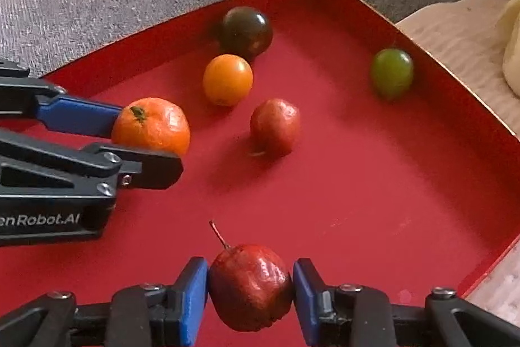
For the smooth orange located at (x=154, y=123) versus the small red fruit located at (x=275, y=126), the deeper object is the small red fruit.
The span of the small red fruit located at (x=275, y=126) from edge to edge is 1 inch.
